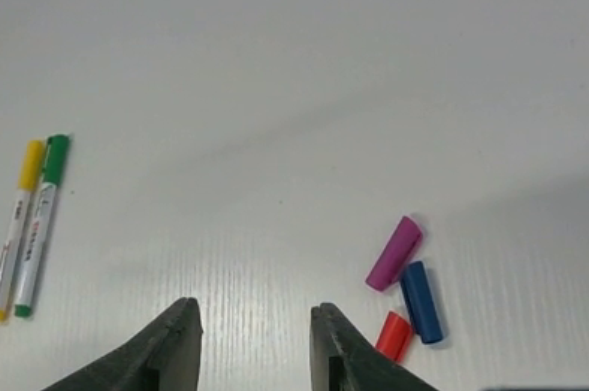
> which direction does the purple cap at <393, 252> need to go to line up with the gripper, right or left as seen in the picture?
left
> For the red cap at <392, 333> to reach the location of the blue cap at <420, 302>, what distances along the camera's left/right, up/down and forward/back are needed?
right 1.4 cm; up 1.6 cm; back 0.0 cm
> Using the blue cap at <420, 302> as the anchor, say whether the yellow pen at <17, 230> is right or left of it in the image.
left
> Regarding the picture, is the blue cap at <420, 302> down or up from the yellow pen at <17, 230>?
down
